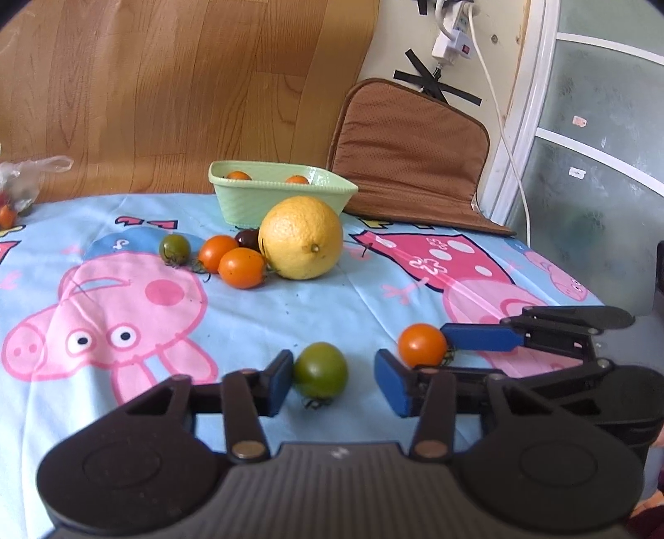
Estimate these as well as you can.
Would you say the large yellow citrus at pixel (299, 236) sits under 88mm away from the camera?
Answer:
no
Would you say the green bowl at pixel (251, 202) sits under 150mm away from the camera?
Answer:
no
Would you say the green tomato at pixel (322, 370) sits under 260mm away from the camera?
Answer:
yes
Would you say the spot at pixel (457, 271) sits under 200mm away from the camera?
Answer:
no
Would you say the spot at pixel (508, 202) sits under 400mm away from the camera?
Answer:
no
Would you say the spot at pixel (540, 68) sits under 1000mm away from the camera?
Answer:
yes
